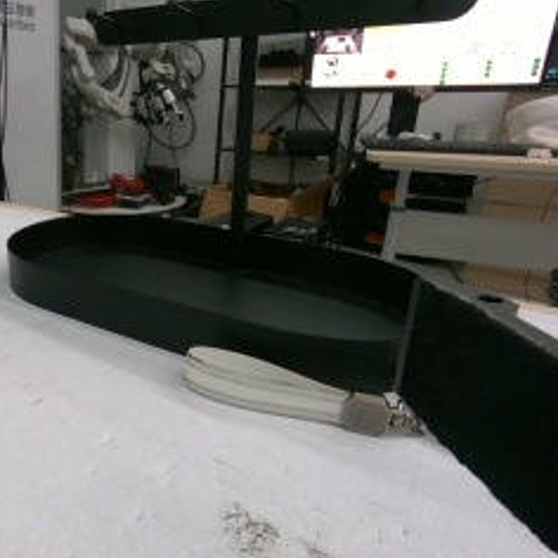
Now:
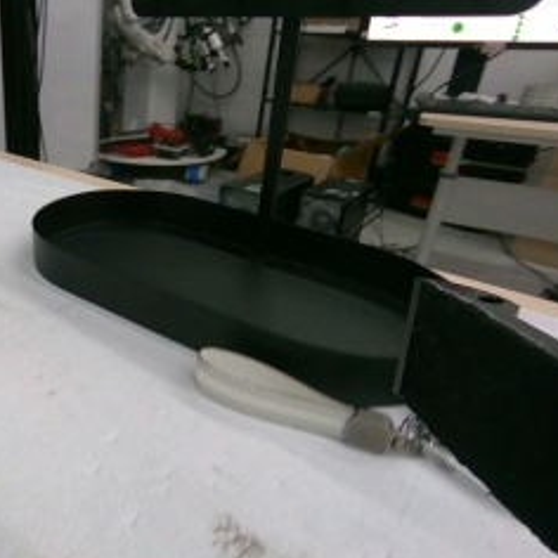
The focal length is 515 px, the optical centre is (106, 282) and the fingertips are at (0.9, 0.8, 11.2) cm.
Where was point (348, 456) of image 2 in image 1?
[349, 439]
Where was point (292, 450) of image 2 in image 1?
[292, 438]
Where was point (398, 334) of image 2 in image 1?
[379, 328]
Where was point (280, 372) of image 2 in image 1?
[271, 364]
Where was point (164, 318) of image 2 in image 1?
[148, 326]
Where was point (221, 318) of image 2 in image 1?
[207, 317]
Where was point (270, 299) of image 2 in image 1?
[251, 302]
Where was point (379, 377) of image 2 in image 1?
[370, 359]
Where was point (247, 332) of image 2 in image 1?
[234, 329]
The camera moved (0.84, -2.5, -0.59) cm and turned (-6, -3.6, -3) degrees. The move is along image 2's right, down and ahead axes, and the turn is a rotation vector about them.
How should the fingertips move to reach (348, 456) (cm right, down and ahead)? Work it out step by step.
Match in image 1: (349, 439)
Lens distortion: small
Corrected for the turn = (349, 439) rotated by (6, 3.6, 3) degrees = (375, 399)
Parallax in y = 399 - 456 = -57 px
Pixels from centre = 399 - 282 = 117 px
Depth = (focal length * move down - pixels from centre * move ahead) / parallax = (515 * (-2.5) - 117 * (-0.59)) / (-57) = (-1287.5 - (-69.03)) / (-57) = -1218.47 / (-57) = 21.4 cm
Right of the camera = (x - centre x) * depth / focal length = (348 - 106) * 21.4 / 515 = 10.1 cm
Down from the camera = (y - centre y) * depth / focal length = (456 - 282) * 21.4 / 515 = 7.2 cm
From the fingertips = (right, down, depth) - fingertips = (10.1, 7.2, 21.4) - (0.9, 0.8, 11.2) = (9.2, 6.4, 10.2) cm
Between the fingers? no
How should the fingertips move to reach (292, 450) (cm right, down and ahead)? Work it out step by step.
Match in image 1: (292, 438)
Lens distortion: small
Corrected for the turn = (292, 438) rotated by (6, 3.6, 3) degrees = (317, 394)
Parallax in y = 394 - 450 = -56 px
Pixels from centre = 394 - 282 = 112 px
Depth = (focal length * move down - pixels from centre * move ahead) / parallax = (515 * (-2.5) - 112 * (-0.59)) / (-56) = (-1287.5 - (-66.08)) / (-56) = -1221.42 / (-56) = 21.8 cm
Right of the camera = (x - centre x) * depth / focal length = (292 - 106) * 21.8 / 515 = 7.9 cm
Down from the camera = (y - centre y) * depth / focal length = (450 - 282) * 21.8 / 515 = 7.1 cm
From the fingertips = (right, down, depth) - fingertips = (7.9, 7.1, 21.8) - (0.9, 0.8, 11.2) = (7.0, 6.3, 10.6) cm
Between the fingers? no
